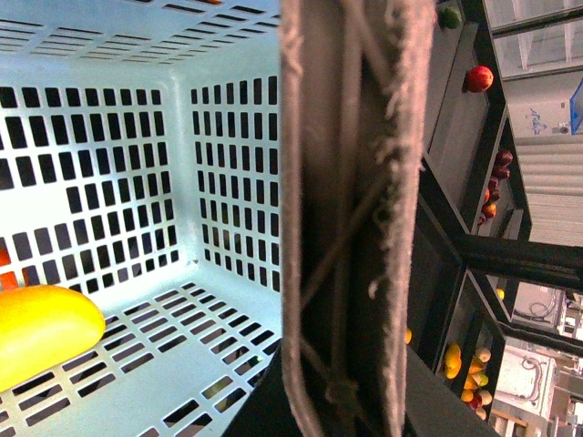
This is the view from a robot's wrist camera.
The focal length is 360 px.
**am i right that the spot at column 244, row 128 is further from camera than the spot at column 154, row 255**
No.

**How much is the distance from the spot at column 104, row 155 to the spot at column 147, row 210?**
About 2.5 in.

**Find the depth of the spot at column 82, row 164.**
About 11.4 in.

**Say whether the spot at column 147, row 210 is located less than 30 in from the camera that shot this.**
Yes.

